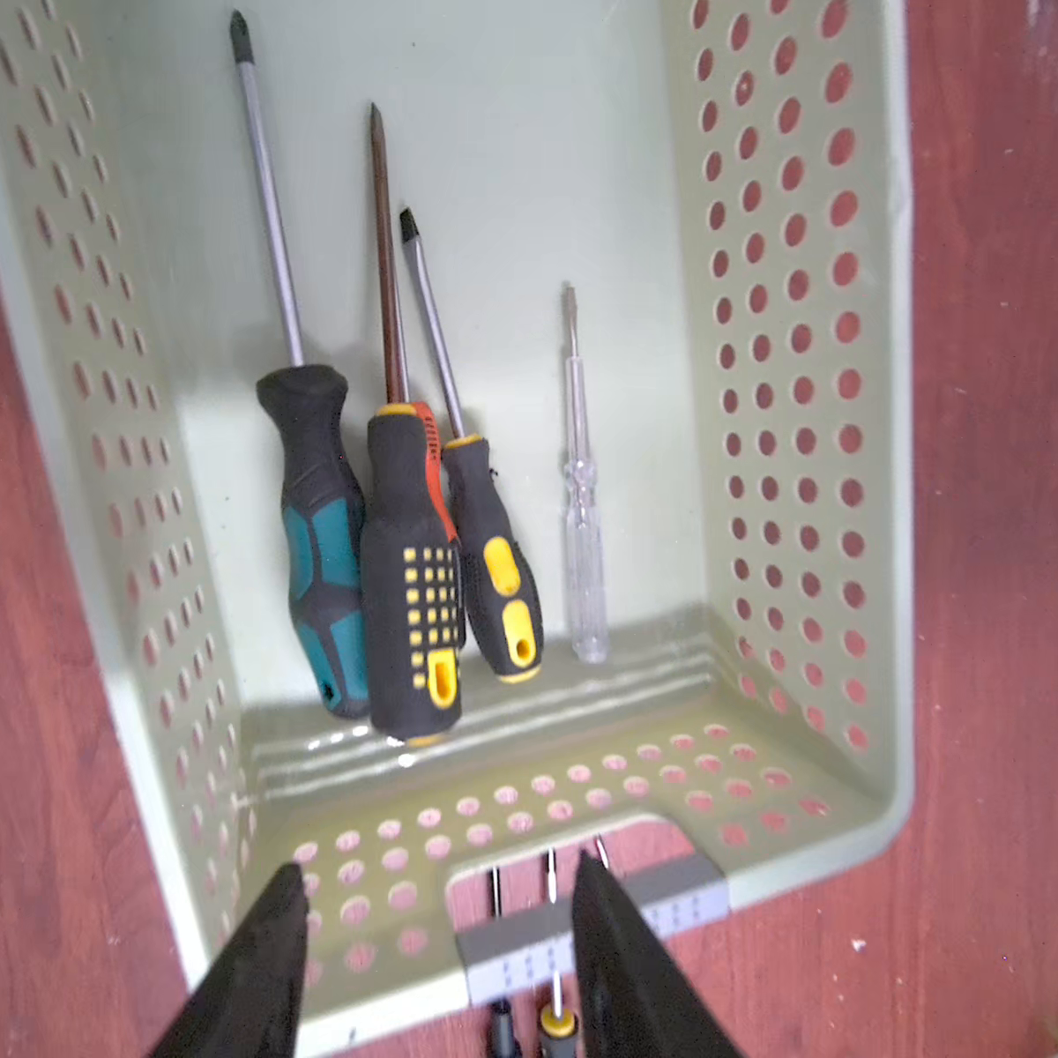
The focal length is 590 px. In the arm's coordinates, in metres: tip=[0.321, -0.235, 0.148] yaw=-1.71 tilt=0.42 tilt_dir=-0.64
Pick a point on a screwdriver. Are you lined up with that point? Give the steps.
Screwdriver: at (502, 600)
Spot straight below the gripper: (391, 685)
Gap right in the picture ≈ 0.043 m
Gap up in the picture ≈ 0.016 m
Picture right, in the arm's axes = (cos(yaw), sin(yaw)) = (cos(-1.71), sin(-1.71)) = (-0.139, -0.990)
Picture up, in the arm's axes = (-sin(yaw), cos(yaw)) = (0.990, -0.139)
Move = gap right · picture right + gap up · picture up = 0.043 · (-0.139, -0.990) + 0.016 · (0.990, -0.139) = (0.010, -0.045) m
Goal = tip + move = (0.321, -0.235) + (0.010, -0.045) = (0.331, -0.280) m
Distance to move = √(0.010² + (-0.045)²) = 0.046 m
Lined up (within 0.02 m)? 0.046 ≥ 0.02, so no
